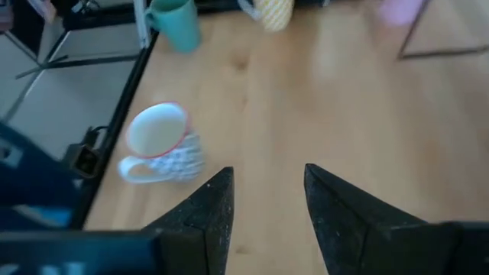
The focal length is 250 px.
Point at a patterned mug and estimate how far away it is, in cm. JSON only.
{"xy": [163, 142], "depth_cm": 33.4}
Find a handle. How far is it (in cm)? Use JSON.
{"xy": [131, 161], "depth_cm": 31.4}
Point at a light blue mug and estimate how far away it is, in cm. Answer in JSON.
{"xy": [172, 18], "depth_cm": 49.0}
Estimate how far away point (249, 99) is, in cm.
45.2
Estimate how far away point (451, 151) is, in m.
0.34
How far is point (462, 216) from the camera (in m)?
0.30
